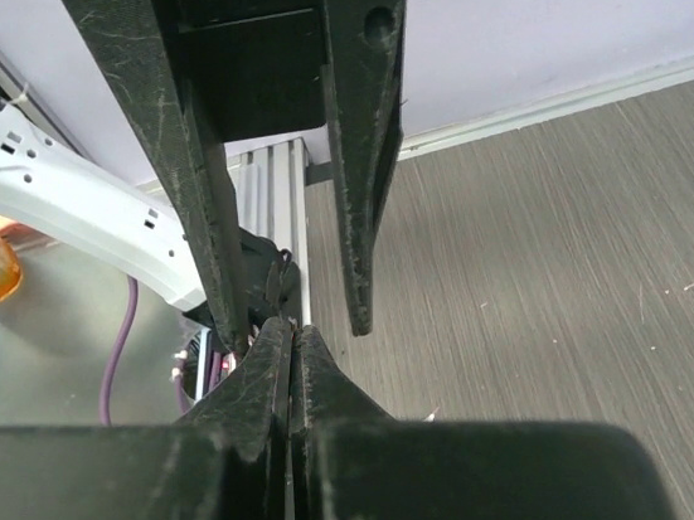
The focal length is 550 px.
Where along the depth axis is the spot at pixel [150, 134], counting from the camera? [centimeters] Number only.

13.3

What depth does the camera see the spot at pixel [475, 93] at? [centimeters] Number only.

70.5

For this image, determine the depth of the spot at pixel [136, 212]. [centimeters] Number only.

40.0

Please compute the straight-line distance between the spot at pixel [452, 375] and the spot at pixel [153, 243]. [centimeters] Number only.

27.9

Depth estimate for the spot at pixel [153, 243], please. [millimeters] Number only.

404

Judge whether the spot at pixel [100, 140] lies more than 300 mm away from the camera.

Yes

